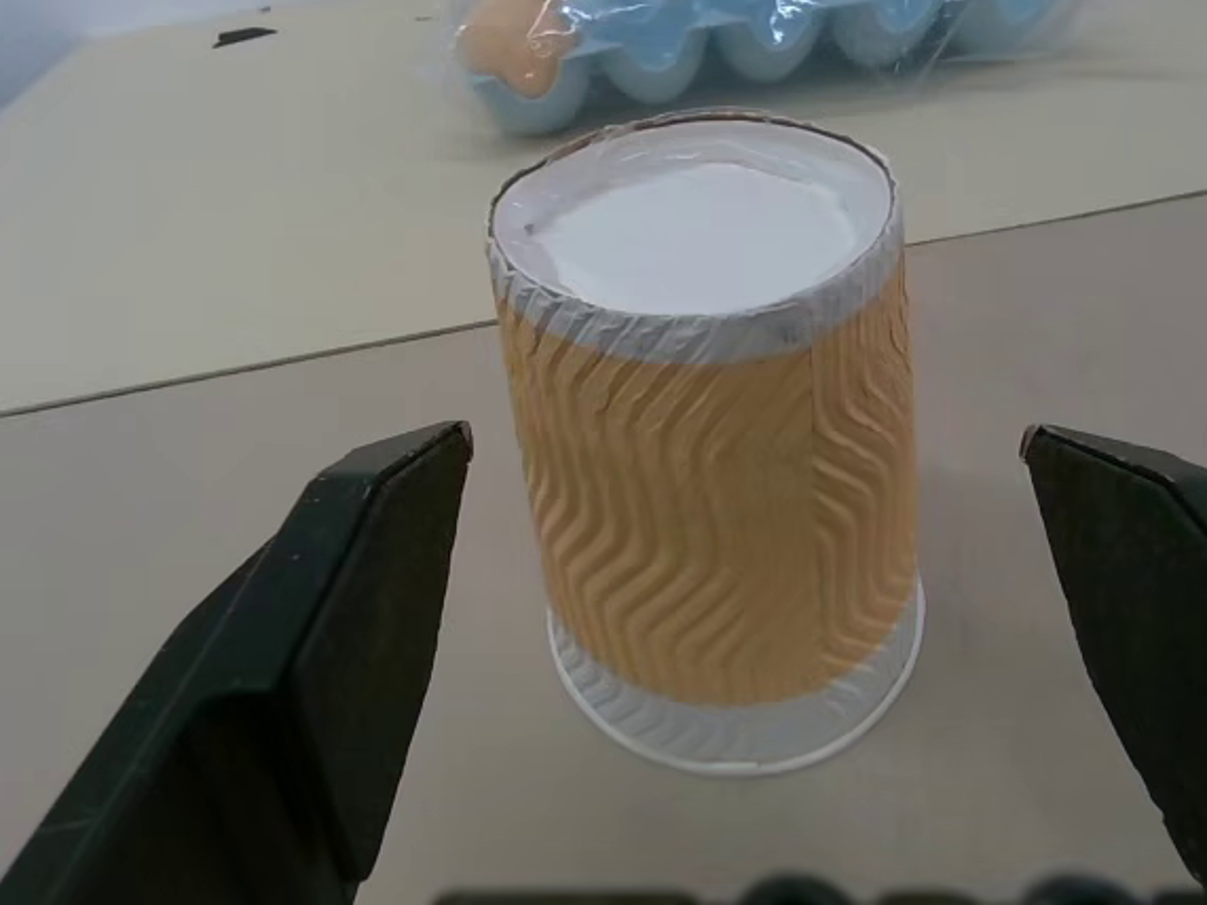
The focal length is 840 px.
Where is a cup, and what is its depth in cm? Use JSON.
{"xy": [707, 506], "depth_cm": 10.7}
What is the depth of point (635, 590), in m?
0.12
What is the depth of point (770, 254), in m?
0.10
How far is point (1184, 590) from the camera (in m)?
0.07
